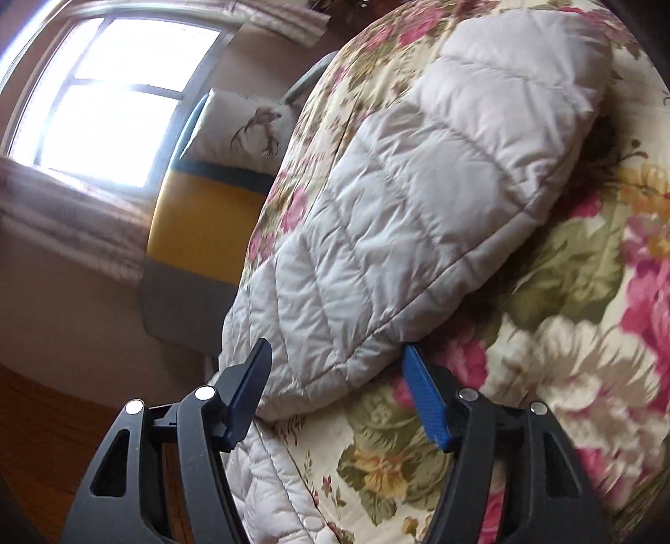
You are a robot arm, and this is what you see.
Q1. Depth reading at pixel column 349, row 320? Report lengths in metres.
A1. It's roughly 0.122 metres from the lens.

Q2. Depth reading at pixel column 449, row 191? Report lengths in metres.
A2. It's roughly 0.092 metres from the lens.

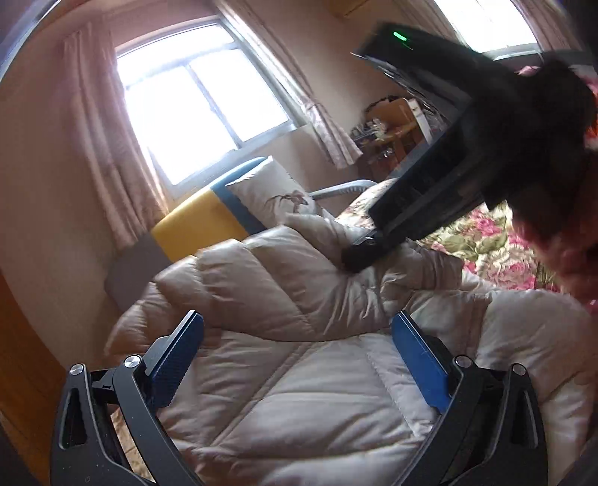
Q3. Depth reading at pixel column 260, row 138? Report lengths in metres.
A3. It's roughly 1.504 metres from the lens.

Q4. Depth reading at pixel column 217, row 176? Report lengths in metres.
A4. It's roughly 1.374 metres from the lens.

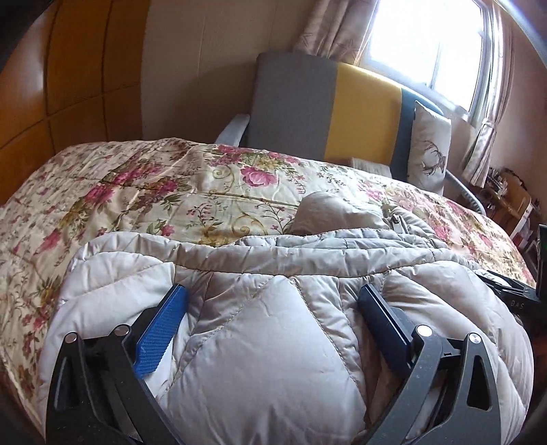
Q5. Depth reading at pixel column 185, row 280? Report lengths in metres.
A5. It's roughly 0.126 metres from the lens.

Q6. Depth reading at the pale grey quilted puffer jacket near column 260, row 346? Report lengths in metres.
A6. It's roughly 0.081 metres from the lens.

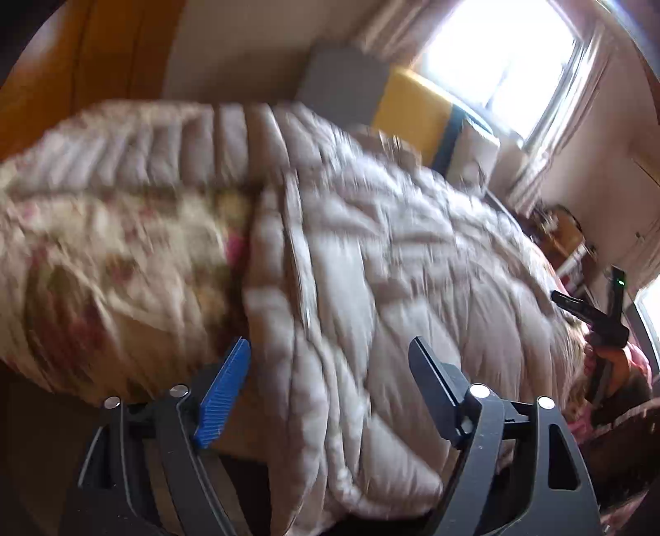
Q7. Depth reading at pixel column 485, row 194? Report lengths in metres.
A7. It's roughly 1.215 metres from the lens.

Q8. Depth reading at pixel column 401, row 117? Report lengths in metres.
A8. It's roughly 1.027 metres from the lens.

